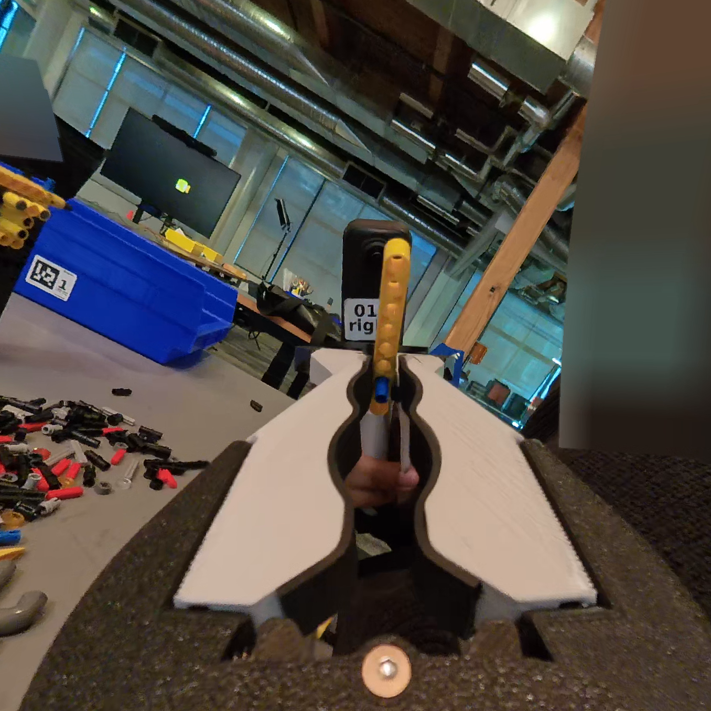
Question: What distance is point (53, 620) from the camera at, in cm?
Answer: 15.2 cm

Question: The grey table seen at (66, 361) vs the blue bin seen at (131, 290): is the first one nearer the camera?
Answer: yes

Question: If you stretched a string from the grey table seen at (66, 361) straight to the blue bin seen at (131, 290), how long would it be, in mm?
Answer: 124 mm

